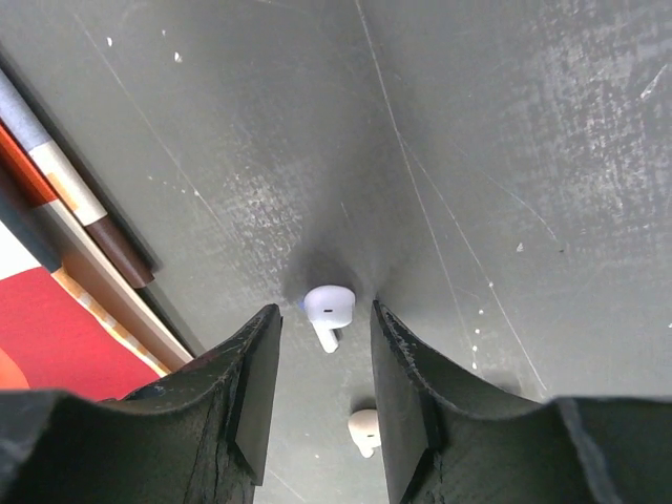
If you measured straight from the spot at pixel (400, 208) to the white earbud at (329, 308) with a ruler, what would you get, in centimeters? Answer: I'd say 4.1 cm.
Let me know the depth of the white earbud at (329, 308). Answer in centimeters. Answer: It's 14.1 cm away.
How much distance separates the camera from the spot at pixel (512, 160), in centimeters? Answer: Around 11.5 cm.
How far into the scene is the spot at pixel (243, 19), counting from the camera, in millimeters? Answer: Estimated at 110 mm.
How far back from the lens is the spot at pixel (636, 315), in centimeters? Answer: It's 13.2 cm away.
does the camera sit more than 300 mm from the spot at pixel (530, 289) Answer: no
